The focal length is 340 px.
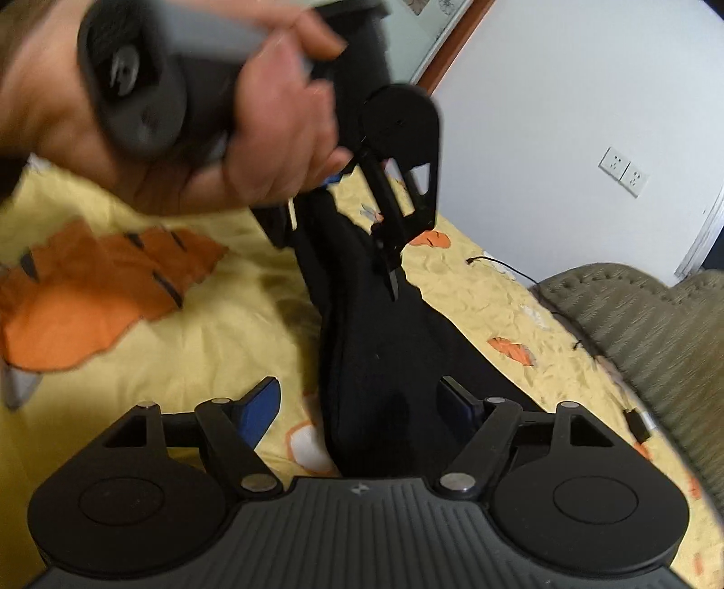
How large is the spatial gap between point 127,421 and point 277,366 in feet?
0.36

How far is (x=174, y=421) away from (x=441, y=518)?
0.07m

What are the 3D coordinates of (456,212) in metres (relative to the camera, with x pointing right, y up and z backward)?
(0.332, 0.341, -1.157)

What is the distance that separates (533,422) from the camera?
81 millimetres

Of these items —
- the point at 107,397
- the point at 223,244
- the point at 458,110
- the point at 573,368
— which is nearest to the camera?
the point at 107,397

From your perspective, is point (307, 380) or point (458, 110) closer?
point (307, 380)

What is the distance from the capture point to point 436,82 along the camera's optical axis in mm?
1087

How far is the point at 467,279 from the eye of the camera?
51.8 centimetres

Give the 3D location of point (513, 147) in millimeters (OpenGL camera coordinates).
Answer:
(524, 562, -1012)

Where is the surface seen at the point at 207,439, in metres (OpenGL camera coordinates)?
(-0.038, -0.032, -0.070)

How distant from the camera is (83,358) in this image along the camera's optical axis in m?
0.10

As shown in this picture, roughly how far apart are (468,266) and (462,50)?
1041 mm

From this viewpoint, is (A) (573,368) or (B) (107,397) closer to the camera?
(B) (107,397)

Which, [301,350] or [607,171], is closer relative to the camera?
[301,350]

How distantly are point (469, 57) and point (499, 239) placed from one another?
0.74 metres

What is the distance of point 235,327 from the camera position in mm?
183

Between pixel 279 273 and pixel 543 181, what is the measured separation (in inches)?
42.55

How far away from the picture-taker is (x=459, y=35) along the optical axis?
964mm

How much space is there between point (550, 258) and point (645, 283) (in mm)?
357

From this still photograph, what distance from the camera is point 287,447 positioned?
0.15 m

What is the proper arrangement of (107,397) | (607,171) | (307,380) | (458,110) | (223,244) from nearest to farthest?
(107,397) → (307,380) → (223,244) → (607,171) → (458,110)

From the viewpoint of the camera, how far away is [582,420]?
0.08 metres

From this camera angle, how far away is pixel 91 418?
0.297 feet
